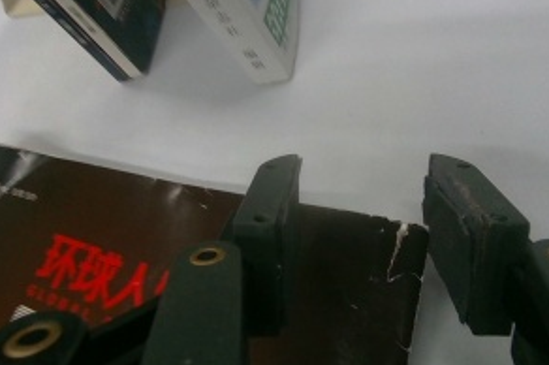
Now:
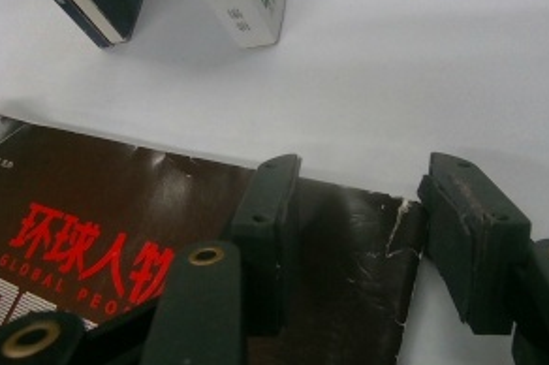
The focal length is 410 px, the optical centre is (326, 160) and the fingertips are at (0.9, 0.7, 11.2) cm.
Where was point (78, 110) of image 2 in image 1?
[98, 143]
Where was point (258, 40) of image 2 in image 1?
[272, 76]
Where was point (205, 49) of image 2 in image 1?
[221, 84]
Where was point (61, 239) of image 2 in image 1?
[85, 270]
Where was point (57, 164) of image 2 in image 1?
[79, 198]
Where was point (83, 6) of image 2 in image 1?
[103, 45]
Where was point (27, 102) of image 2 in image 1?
[49, 136]
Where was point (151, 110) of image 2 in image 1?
[169, 143]
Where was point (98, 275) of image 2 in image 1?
[122, 304]
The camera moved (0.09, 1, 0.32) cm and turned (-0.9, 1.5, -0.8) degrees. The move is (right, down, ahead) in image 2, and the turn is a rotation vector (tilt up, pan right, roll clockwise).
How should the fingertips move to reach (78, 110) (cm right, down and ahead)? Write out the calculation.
Same point in image 1: (98, 143)
Lens distortion: small
Without the rotation = (98, 143) rotated by (0.9, -1.5, 0.8) degrees = (84, 133)
Disparity in y = 133 − 110 = 23 px
Pixels from centre = 133 − 160 = -27 px
Depth = (focal length × move down − pixels from centre × move ahead) / disparity = (410 × 1 − (-27) × 0.32) / 23 = (410 − (-8.64)) / 23 = 418.64 / 23 = 18.2 cm
Right of the camera = (x − centre x) × depth / focal length = (78 − 326) × 18.2 / 410 = -11.0 cm
Down from the camera = (y − centre y) × depth / focal length = (110 − 160) × 18.2 / 410 = -2.2 cm
From the fingertips = (right, down, depth) − fingertips = (-11.0, -2.2, 18.2) − (0.9, 0.7, 11.2) = (-11.9, -2.9, 7.0) cm
Between the fingers? no
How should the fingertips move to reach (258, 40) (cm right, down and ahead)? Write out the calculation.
Same point in image 1: (272, 76)
Lens distortion: small
Without the rotation = (272, 76) rotated by (0.9, -1.5, 0.8) degrees = (262, 68)
Disparity in y = 68 − 40 = 28 px
Pixels from centre = 68 − 160 = -92 px
Depth = (focal length × move down − pixels from centre × move ahead) / disparity = (410 × 1 − (-92) × 0.32) / 28 = (410 − (-29.44)) / 28 = 439.44 / 28 = 15.7 cm
Right of the camera = (x − centre x) × depth / focal length = (258 − 326) × 15.7 / 410 = -2.6 cm
Down from the camera = (y − centre y) × depth / focal length = (40 − 160) × 15.7 / 410 = -4.6 cm
From the fingertips = (right, down, depth) − fingertips = (-2.6, -4.6, 15.7) − (0.9, 0.7, 11.2) = (-3.5, -5.3, 4.5) cm
Between the fingers? no
